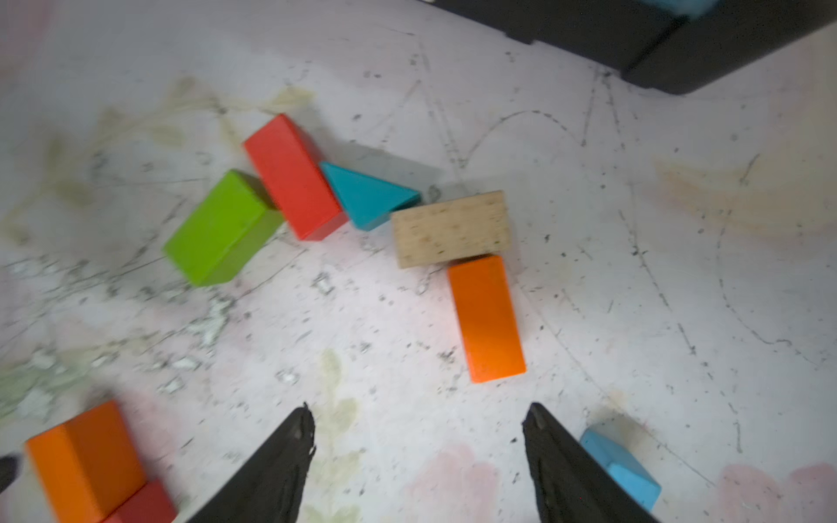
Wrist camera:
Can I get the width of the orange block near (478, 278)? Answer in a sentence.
I'd put it at 0.029 m.
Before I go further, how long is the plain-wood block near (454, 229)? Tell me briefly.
Around 0.059 m long.
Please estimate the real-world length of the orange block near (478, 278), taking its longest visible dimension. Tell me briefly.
0.060 m or so.
